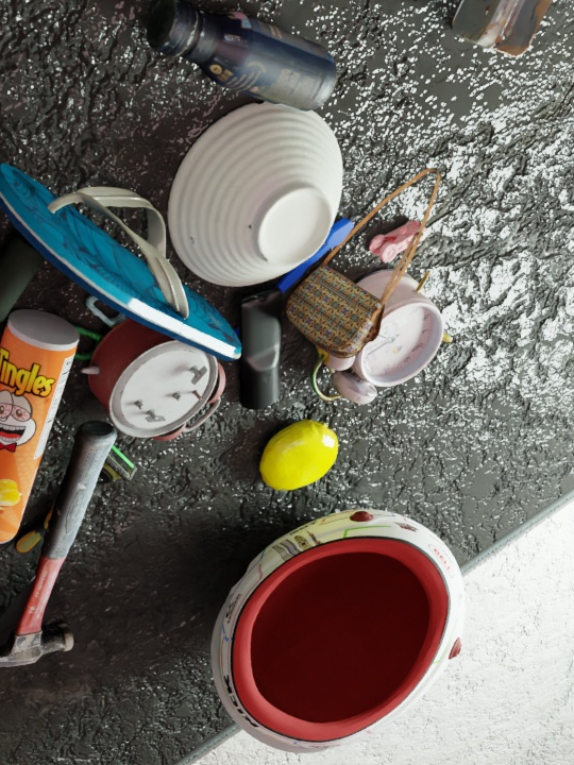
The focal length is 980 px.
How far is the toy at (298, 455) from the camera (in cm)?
106.8
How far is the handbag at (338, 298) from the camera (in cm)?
92.7
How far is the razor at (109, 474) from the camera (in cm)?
96.9
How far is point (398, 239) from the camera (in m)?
0.950
